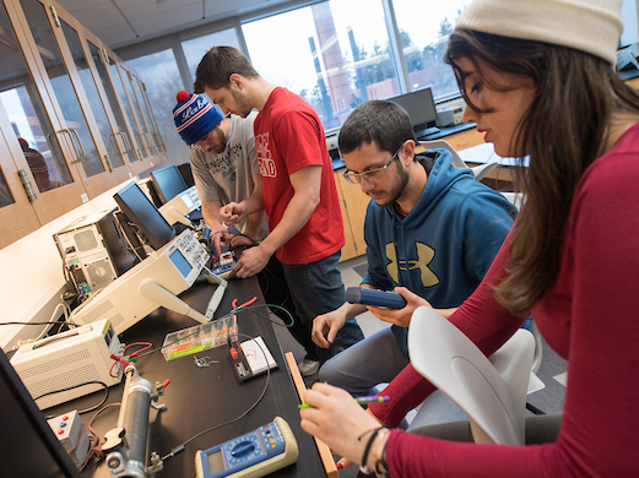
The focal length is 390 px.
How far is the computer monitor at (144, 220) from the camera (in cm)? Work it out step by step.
Edge pixels: (122, 188), (167, 243)
Actual size ≈ 29.1 cm
Size in the image = sqrt((167 - 122)^2 + (243 - 188)^2) = 71 px
Distance = focal length * actual size / size in the image = 390 * 29.1 / 71 = 159.8 cm
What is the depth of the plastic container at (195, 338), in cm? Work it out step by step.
Edge pixels: (161, 350), (238, 327)
Actual size ≈ 26.6 cm
Size in the image = sqrt((238 - 161)^2 + (350 - 327)^2) = 80 px
Distance = focal length * actual size / size in the image = 390 * 26.6 / 80 = 129.7 cm
